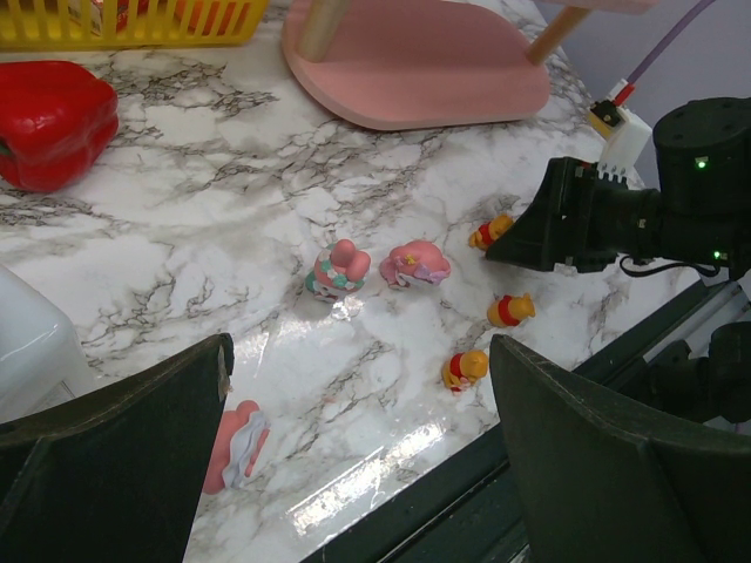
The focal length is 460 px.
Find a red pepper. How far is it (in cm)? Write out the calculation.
Position in the image: (59, 112)
Edges: (59, 61), (59, 188)
Span in pixels = 188 − 61 = 127 px
Real span ≈ 8.6 cm
Depth = focal length × real span / span in pixels = 460 × 8.6 / 127 = 31.1 cm
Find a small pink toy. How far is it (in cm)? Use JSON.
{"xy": [415, 263], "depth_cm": 39.2}
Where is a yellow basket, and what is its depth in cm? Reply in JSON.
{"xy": [32, 24], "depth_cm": 33.6}
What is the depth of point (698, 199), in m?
0.323
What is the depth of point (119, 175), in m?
0.356
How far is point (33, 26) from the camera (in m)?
0.338
